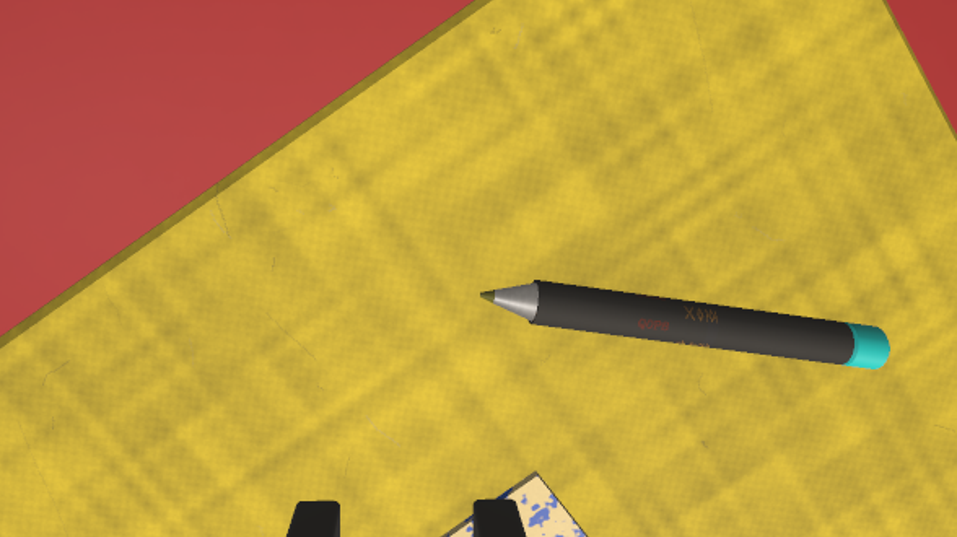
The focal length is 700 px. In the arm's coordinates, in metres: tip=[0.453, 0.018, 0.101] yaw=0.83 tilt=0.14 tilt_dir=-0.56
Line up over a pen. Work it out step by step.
Pen: pixel (694, 323)
Spot straight below the gripper: (401, 369)
Offset right in the picture: about 0.062 m
Offset up in the picture: about 0.014 m
Picture right, in the arm's axes = (cos(yaw), sin(yaw)) = (cos(0.83), sin(0.83)) = (0.675, 0.738)
Picture up, in the arm's axes = (-sin(yaw), cos(yaw)) = (-0.738, 0.675)
Move = offset right * picture right + offset up * picture up = 0.062 * (0.675, 0.738) + 0.014 * (-0.738, 0.675) = (0.032, 0.055) m
Target = tip + move = (0.453, 0.018) + (0.032, 0.055) = (0.485, 0.073) m
Length of the move = sqrt(0.032^2 + 0.055^2) = 0.064 m
Already lined up (within 0.02 m)? 0.064 >= 0.02, so no
